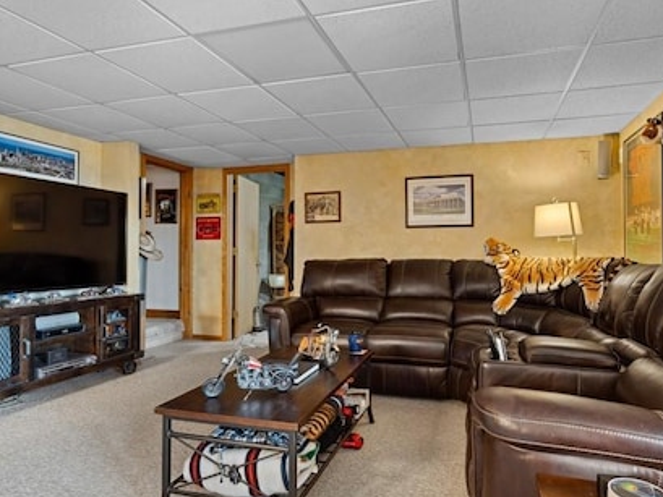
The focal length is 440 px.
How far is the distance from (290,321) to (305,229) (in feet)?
5.31

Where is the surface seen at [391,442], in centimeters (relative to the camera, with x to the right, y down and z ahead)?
(35, 112, 246)

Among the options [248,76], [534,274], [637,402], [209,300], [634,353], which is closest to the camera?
[637,402]

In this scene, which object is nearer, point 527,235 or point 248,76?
point 248,76

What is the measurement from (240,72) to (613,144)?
10.8 feet

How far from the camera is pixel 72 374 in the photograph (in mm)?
3553

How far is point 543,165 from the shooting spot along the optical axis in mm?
4129

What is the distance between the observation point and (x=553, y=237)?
4.05 meters

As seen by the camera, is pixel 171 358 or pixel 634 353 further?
pixel 171 358

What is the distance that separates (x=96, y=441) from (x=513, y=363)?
2.35 meters

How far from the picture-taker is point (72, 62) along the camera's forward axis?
272 cm

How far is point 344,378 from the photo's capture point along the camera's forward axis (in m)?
2.17

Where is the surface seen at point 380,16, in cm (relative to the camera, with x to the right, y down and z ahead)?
(24, -108, 210)

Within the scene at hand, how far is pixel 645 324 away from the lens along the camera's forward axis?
1.94m

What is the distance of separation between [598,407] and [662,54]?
2.31 meters

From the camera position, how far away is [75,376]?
3644 millimetres

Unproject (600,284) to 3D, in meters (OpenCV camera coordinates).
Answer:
(1.95, 0.26, 3.04)

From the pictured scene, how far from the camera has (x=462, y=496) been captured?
1.88 m

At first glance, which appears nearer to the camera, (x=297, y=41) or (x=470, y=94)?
(x=297, y=41)

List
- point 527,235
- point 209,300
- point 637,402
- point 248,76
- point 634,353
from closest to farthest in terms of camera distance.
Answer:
1. point 637,402
2. point 634,353
3. point 248,76
4. point 527,235
5. point 209,300

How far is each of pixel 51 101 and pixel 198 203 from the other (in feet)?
8.26

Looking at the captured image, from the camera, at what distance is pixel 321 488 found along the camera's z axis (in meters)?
1.99

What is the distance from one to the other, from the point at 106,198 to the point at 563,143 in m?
4.28
